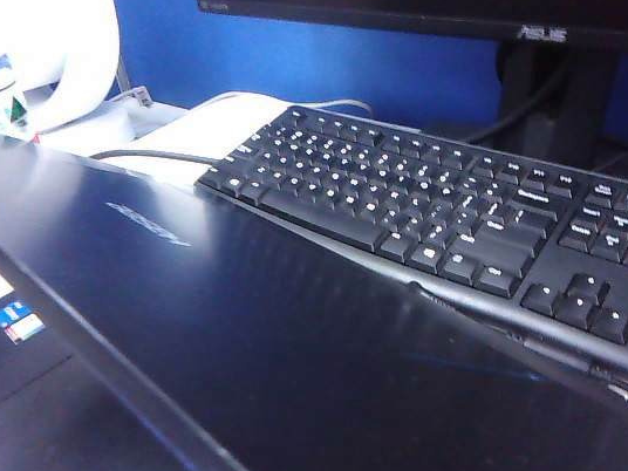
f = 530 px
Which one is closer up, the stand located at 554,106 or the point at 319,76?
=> Pretty sure it's the stand located at 554,106.
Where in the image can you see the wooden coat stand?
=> There isn't a wooden coat stand in this view.
